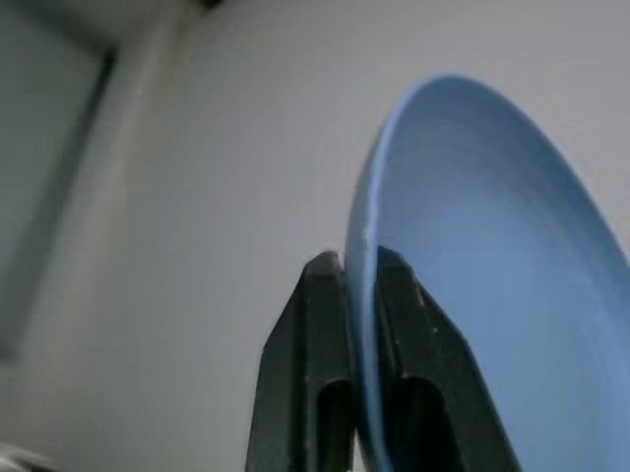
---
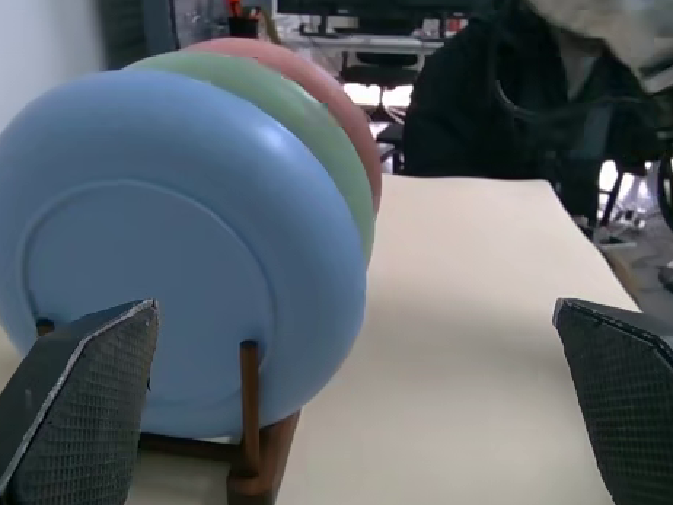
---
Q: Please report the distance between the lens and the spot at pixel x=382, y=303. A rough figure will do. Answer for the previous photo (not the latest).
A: 7 cm
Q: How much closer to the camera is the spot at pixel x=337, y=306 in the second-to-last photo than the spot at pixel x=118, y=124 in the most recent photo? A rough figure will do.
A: 14 cm
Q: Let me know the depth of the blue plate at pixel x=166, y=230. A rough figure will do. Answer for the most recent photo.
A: 22 cm
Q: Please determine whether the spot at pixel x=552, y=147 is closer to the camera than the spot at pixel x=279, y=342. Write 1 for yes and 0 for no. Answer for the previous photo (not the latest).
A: 0
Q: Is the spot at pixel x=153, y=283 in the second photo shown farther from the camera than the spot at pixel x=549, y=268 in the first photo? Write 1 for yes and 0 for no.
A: 1
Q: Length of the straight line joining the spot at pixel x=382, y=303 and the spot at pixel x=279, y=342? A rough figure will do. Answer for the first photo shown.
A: 2 cm
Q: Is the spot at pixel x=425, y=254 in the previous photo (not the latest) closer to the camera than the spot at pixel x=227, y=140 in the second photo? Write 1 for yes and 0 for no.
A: 1
